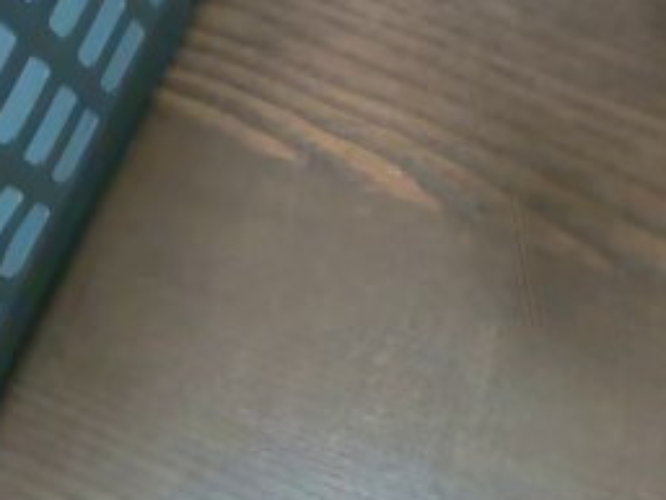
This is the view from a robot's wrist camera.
- pixel (426,19) camera range: 0.364m
- true distance pixel (426,19) to pixel (154,187): 0.133m
- farther of pixel (66,37) and pixel (480,161): pixel (480,161)
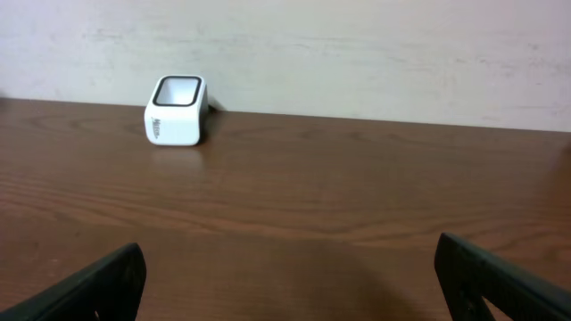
- pixel (211,169) camera range: 0.429m
- true distance pixel (211,169) to pixel (221,213): 0.099m
- farther of pixel (159,102) and pixel (88,252): pixel (159,102)
